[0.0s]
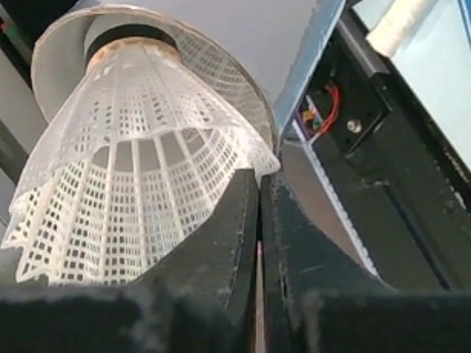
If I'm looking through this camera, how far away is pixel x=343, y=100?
60.3 centimetres.
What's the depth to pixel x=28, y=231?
14.8 centimetres.
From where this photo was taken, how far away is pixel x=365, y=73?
57.4 centimetres.
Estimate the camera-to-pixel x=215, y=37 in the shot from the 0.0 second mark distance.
13.7 centimetres.
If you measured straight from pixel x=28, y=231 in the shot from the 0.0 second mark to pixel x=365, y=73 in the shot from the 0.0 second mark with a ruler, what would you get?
47.5 centimetres.
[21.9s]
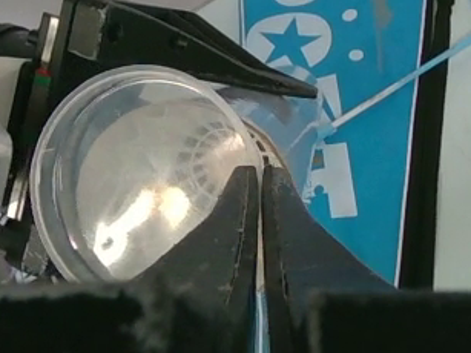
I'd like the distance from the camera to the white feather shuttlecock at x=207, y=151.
16.1 centimetres.
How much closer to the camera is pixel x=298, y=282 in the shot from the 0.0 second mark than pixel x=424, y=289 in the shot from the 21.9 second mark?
44.5 centimetres.
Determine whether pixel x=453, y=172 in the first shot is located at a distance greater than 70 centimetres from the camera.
Nope.
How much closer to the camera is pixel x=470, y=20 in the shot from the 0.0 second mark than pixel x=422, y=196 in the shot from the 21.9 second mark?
9.2 centimetres.
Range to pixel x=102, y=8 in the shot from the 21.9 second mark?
21.5 centimetres.
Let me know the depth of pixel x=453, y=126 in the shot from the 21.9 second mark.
58.9 centimetres.
